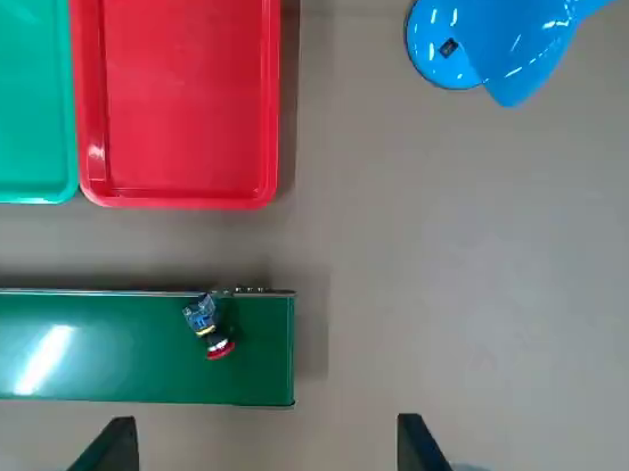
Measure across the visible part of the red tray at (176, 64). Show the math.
True size ≈ 26.0 cm
Opposite edges: (76, 98), (278, 98)
Apparent size = 278 - 76 = 202 px
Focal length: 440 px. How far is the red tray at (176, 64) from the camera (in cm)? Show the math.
Depth = focal length · true size / apparent size = 440 · 26.0 / 202 = 56.6 cm
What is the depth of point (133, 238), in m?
0.625
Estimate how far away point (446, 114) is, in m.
0.590
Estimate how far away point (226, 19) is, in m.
0.569
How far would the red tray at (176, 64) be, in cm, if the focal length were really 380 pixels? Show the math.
Depth = focal length · true size / apparent size = 380 · 26.0 / 202 = 48.9 cm
